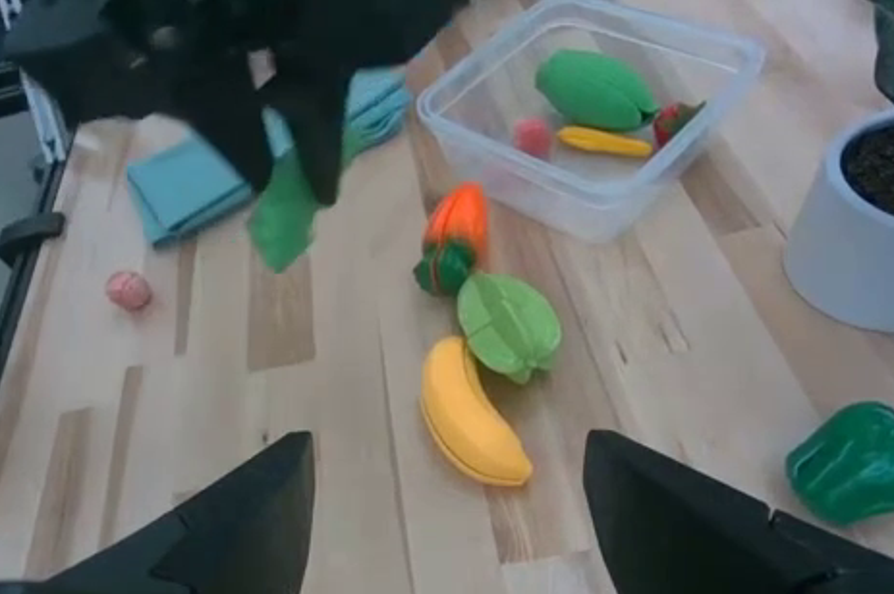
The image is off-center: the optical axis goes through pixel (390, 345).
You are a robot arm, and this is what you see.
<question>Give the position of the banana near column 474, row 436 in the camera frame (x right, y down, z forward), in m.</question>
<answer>0.041, 0.046, 0.319</answer>
